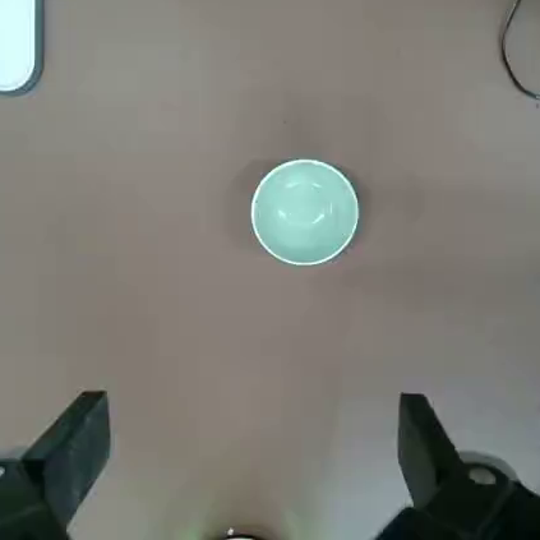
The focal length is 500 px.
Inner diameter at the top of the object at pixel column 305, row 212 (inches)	4.4
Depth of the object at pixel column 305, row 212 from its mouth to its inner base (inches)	1.4
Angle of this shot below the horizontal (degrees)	74
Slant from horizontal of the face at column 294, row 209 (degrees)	3
